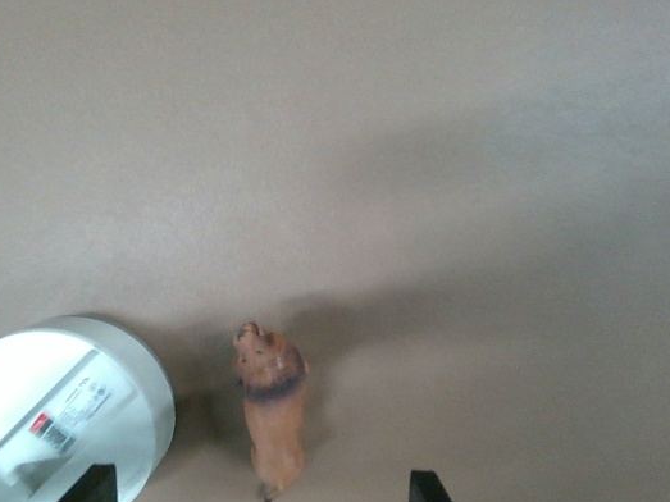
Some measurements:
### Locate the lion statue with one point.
<272, 414>

